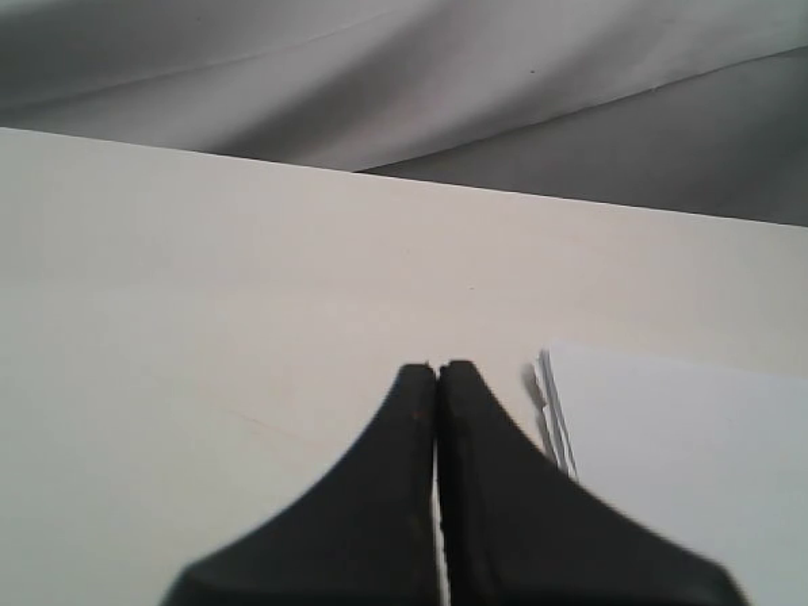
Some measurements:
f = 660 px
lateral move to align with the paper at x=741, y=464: 7 in to the right
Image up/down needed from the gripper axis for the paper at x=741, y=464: down
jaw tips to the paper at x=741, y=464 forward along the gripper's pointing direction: 9 in
